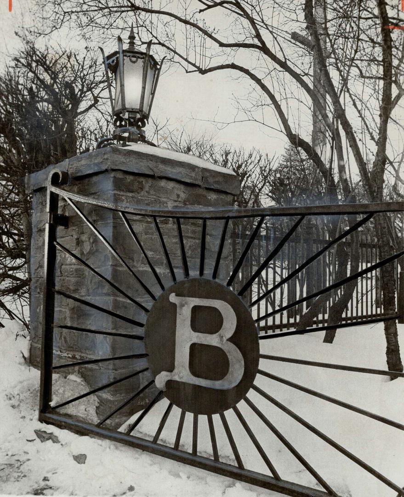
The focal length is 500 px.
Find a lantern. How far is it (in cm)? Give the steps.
Position in the image: (131, 87)
Edges: (131, 141), (132, 24)
Size in the image = √((132 − 131)² + (141 − 24)²) = 117 px
Actual size ≈ 62.0 cm
Distance from the camera = focal length × actual size ÷ size in the image = 500 × 62.0 ÷ 117 = 265.0 cm
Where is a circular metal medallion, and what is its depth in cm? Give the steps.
Position in the image: (202, 346)
Edges: (187, 280), (216, 412)
Size in the image = √((216 − 187)² + (412 − 280)²) = 135 px
Actual size ≈ 51.7 cm
Distance from the camera = focal length × actual size ÷ size in the image = 500 × 51.7 ÷ 135 = 191.5 cm
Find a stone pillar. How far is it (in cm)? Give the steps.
Position in the image: (80, 239)
Edges: (74, 371), (162, 150)
Size in the image = √((162 − 74)² + (371 − 150)²) = 238 px
Actual size ≈ 117.7 cm
Distance from the camera = focal length × actual size ÷ size in the image = 500 × 117.7 ÷ 238 = 247.3 cm
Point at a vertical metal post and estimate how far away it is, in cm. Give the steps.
Position in the image: (49, 292)
Edges: (39, 418), (55, 169)
Size in the image = √((55 − 39)² + (418 − 169)²) = 250 px
Actual size ≈ 114.3 cm
Distance from the camera = focal length × actual size ÷ size in the image = 500 × 114.3 ÷ 250 = 228.6 cm
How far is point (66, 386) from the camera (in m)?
2.446
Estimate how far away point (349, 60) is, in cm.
212.2
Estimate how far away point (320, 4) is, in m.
2.219
